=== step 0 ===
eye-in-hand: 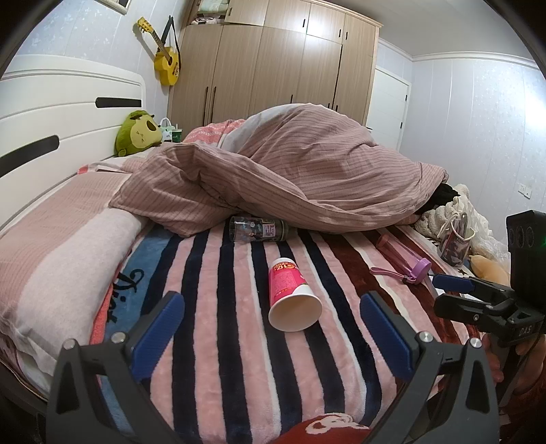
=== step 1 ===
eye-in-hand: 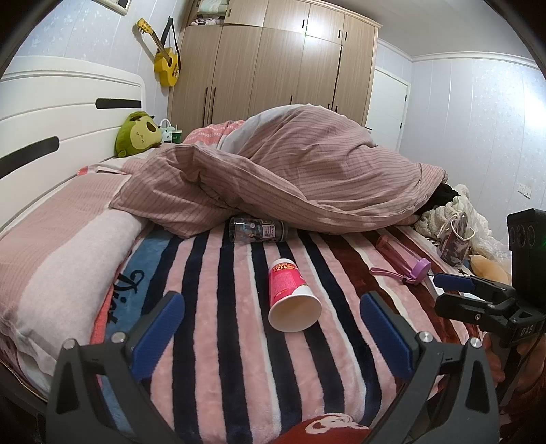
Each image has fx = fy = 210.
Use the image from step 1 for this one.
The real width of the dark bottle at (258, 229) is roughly six centimetres.
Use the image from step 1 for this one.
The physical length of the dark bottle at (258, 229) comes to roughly fifteen centimetres.
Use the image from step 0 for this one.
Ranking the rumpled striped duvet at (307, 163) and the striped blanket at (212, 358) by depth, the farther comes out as the rumpled striped duvet.
